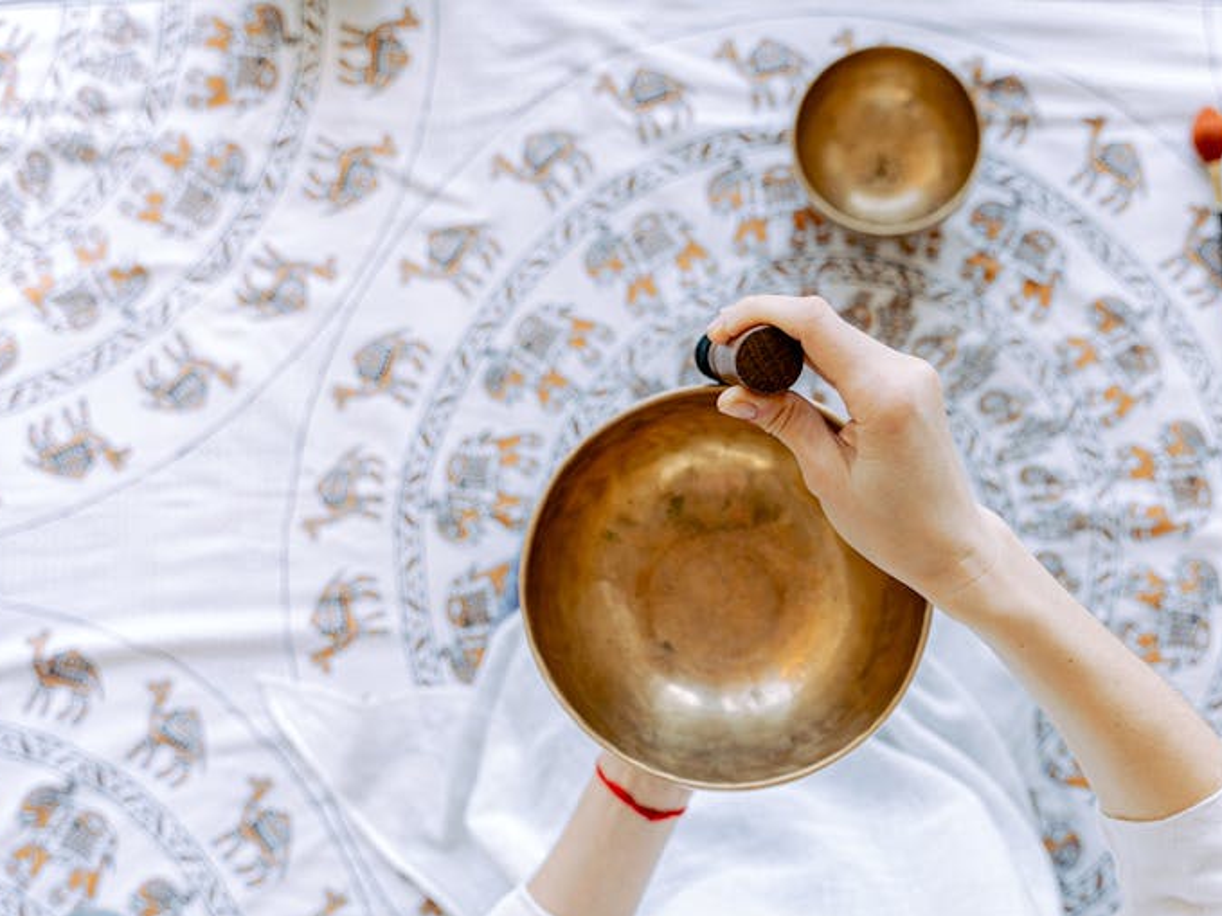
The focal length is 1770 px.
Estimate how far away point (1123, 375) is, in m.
1.032
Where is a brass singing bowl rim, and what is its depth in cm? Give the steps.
Pixel: (596, 731)
Endpoints: (557, 468), (841, 756)
Apparent size = sqrt((841 - 557)^2 + (756 - 468)^2) = 404 px
Physical size ≈ 19.5 cm
Distance = focal length * physical size / apparent size = 1770 * 19.5 / 404 = 85.4 cm
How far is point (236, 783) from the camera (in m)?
1.004
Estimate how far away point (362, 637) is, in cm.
101.4
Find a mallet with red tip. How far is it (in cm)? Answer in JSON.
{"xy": [1210, 153], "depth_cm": 103.5}
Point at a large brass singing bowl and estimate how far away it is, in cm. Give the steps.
Pixel: (708, 601)
Endpoints: (564, 465), (855, 745)
Apparent size = sqrt((855 - 564)^2 + (745 - 465)^2) = 404 px
Physical size ≈ 20.2 cm
Distance = focal length * physical size / apparent size = 1770 * 20.2 / 404 = 88.5 cm
